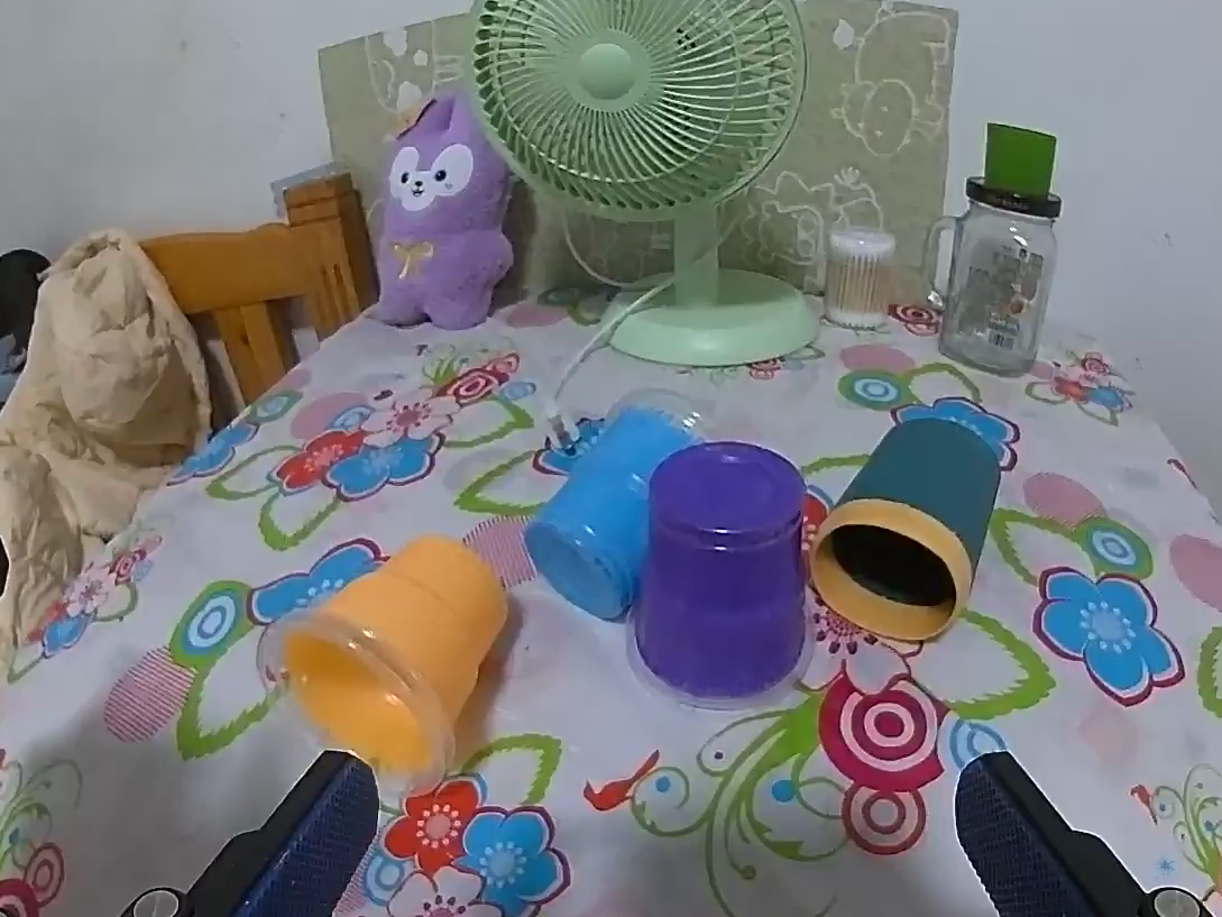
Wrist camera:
A person facing the same way as the camera: which side of the orange cup near (x=383, y=666) is the green desk fan on for them, right or left?
right

Between the orange cup near (x=383, y=666) and the blue cup near (x=589, y=539), which has the smaller pixel column number, counting from the image's left edge: the orange cup near (x=383, y=666) or the blue cup near (x=589, y=539)?
the orange cup

If the lens is focused on the orange cup near (x=383, y=666), should I tell the photographer to turn the focus farther or nearer to sharpen the green desk fan?
farther

If this photo were rotated 180 degrees, would the small container near (x=1000, y=271) end up left of centre?
yes

If two balls were rolled at equal speed straight from the camera, one to the orange cup near (x=383, y=666) and one to the green desk fan, which object would be hit later, the green desk fan or the orange cup near (x=383, y=666)?
the green desk fan

